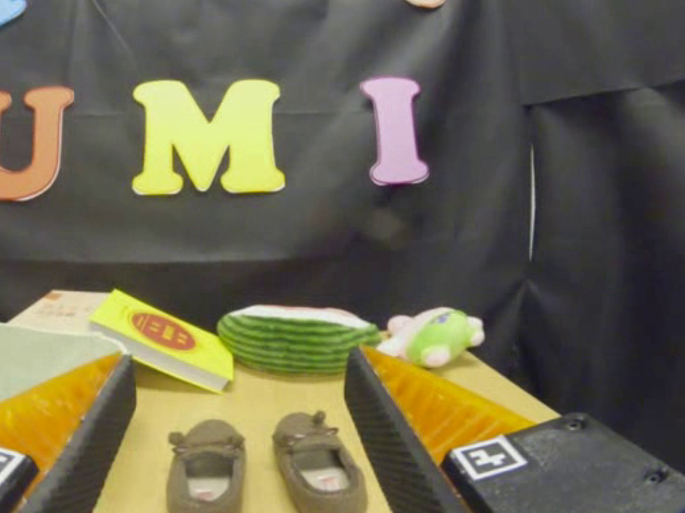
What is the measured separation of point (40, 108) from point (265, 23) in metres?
0.675

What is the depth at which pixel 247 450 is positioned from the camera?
553mm

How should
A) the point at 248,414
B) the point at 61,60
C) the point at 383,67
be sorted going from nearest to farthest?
1. the point at 248,414
2. the point at 61,60
3. the point at 383,67

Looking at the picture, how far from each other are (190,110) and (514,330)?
128.6 cm

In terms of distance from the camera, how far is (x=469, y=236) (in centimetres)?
123.9

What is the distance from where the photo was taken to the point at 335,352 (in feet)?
2.655

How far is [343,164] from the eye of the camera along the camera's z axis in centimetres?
108.8

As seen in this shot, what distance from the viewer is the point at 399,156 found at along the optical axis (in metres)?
1.135

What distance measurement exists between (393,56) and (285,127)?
1.365ft

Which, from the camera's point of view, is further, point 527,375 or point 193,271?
point 527,375

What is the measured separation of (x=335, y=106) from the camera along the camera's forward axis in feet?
3.500

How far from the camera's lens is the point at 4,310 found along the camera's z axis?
86.2cm

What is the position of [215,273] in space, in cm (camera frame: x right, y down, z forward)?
(-31.0, 5.3, 102.5)

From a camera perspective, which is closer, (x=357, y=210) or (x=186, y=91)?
(x=186, y=91)

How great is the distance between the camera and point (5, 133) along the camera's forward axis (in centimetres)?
79.8

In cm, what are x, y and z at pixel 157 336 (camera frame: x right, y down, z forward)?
(-32.7, 18.2, 72.0)

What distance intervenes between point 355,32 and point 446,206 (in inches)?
24.55
